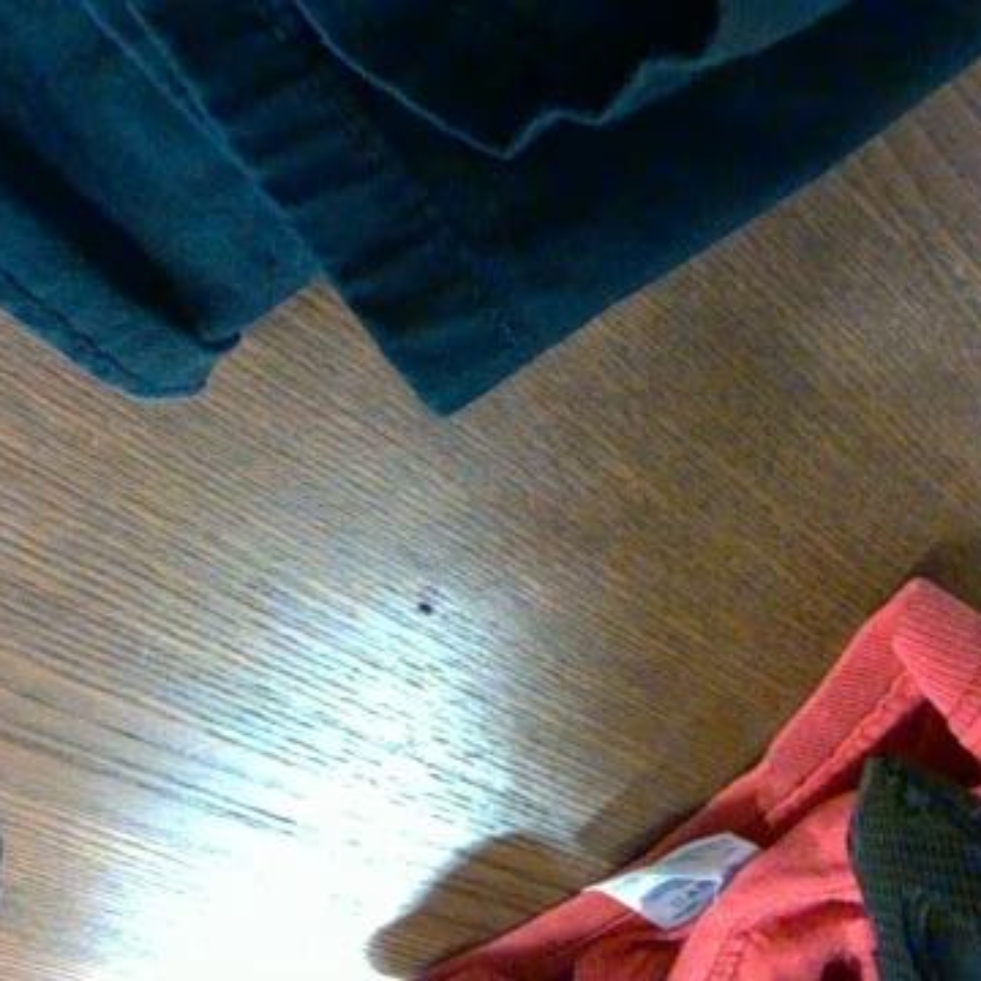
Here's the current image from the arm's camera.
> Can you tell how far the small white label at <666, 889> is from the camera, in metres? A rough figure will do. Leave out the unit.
0.20
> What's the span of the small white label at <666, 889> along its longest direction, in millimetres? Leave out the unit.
32
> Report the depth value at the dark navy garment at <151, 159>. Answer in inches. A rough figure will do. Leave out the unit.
4
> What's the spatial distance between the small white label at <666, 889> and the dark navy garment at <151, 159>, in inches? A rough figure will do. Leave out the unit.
7
